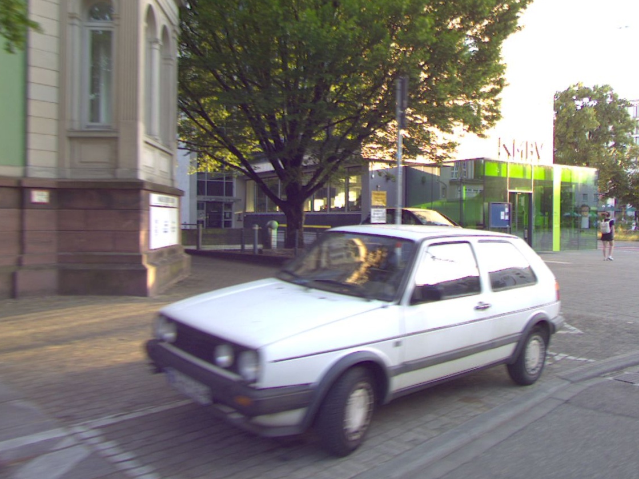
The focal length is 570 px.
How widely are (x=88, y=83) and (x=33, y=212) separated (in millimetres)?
3569

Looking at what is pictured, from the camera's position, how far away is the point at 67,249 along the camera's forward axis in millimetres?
9184

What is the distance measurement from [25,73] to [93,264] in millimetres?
3070

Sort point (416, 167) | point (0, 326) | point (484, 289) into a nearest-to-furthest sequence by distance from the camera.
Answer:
1. point (484, 289)
2. point (0, 326)
3. point (416, 167)

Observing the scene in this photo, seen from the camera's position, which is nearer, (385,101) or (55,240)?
(55,240)

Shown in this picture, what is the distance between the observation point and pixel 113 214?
9192mm

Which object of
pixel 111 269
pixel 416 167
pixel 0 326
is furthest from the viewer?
pixel 416 167

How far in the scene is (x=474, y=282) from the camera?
15.9ft

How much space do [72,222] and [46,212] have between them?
15.9 inches

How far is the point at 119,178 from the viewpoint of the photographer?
9118 mm

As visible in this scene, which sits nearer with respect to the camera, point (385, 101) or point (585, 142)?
point (385, 101)

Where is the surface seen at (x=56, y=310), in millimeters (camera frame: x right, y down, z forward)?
(-3489, 900, 7630)

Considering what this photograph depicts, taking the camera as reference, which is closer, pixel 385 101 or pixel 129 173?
pixel 129 173

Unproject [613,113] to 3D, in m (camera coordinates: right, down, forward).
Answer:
(32.36, -13.32, 61.54)

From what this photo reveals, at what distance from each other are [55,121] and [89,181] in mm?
1108

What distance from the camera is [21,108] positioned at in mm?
8887

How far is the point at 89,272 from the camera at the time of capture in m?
9.06

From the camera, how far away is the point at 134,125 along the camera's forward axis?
363 inches

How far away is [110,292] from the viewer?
9066 mm

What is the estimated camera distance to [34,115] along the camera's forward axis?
352 inches

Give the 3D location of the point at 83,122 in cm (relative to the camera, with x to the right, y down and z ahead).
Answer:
(-396, -190, 952)

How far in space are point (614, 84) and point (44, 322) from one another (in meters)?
65.4

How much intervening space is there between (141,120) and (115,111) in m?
0.43
